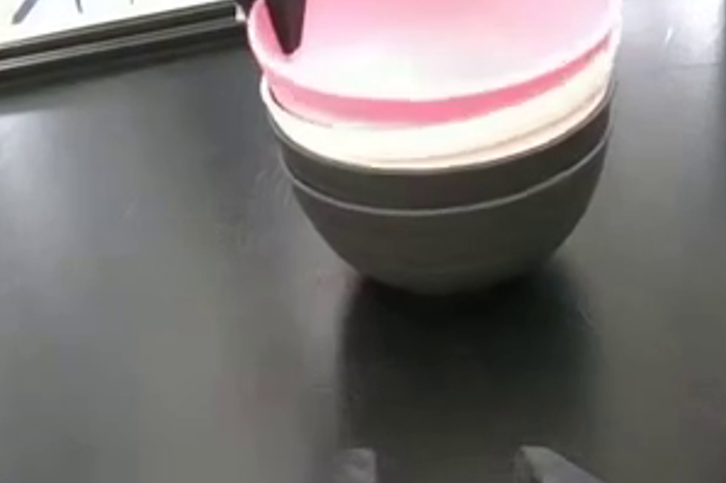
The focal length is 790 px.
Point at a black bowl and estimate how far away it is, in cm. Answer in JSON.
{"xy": [438, 248], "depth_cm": 31.7}
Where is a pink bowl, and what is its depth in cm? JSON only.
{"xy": [460, 13], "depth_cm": 37.0}
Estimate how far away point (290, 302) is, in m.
0.405
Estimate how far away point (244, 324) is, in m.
0.398
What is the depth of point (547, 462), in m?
0.100
